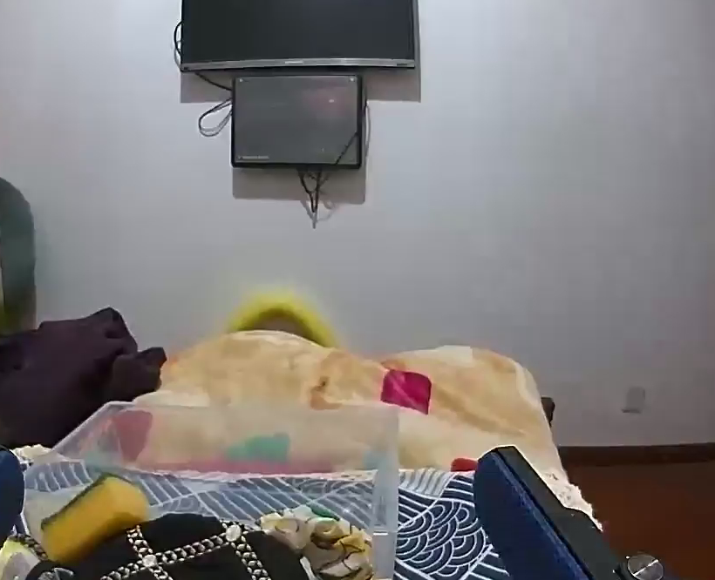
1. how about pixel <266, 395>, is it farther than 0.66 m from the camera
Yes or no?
yes
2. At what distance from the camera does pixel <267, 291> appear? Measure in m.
From the viewpoint of this photo, pixel <267, 291> is 1.70 m away.
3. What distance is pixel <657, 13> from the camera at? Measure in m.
The distance from the camera to pixel <657, 13> comes out to 1.50 m.
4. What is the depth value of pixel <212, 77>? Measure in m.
The distance from the camera to pixel <212, 77> is 1.59 m.
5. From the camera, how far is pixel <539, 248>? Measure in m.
The image puts pixel <539, 248> at a depth of 1.66 m.
